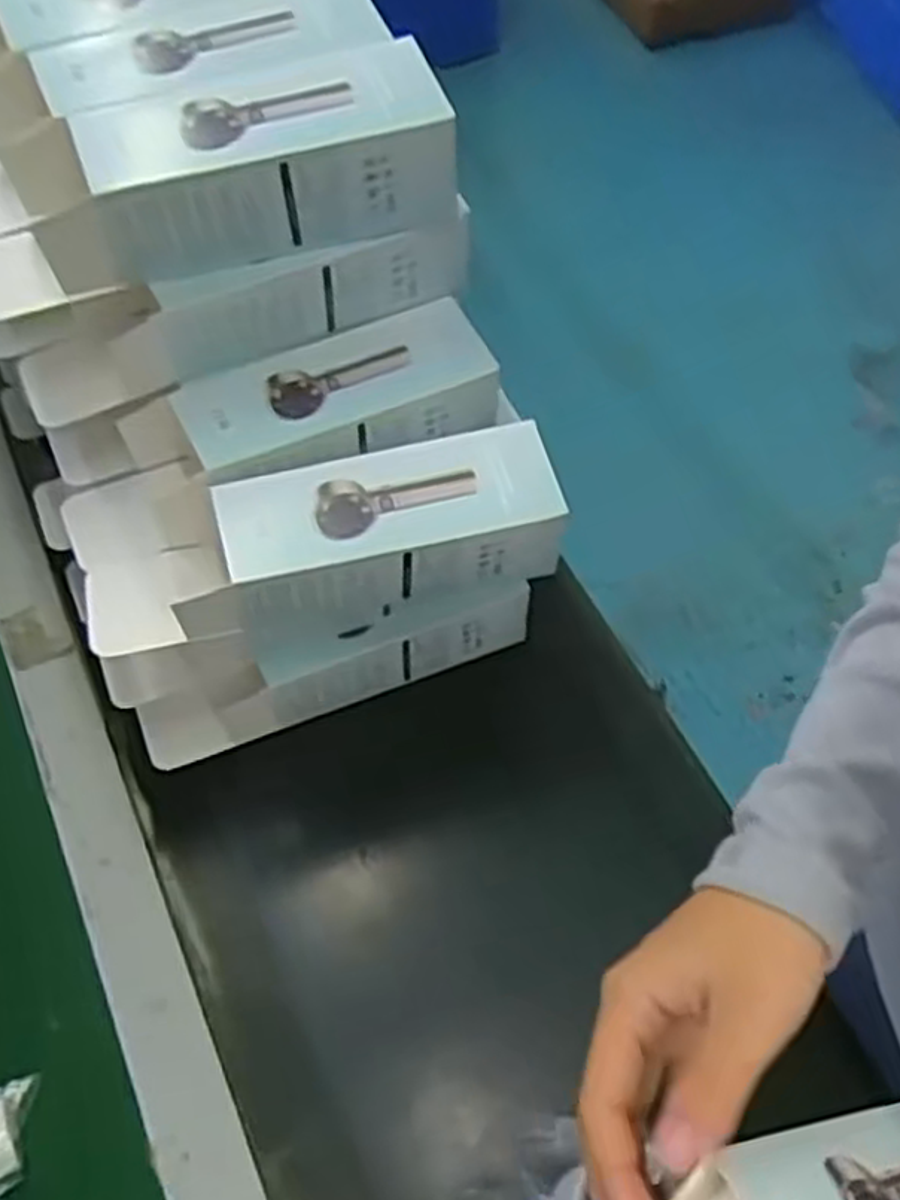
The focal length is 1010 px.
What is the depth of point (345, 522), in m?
0.47
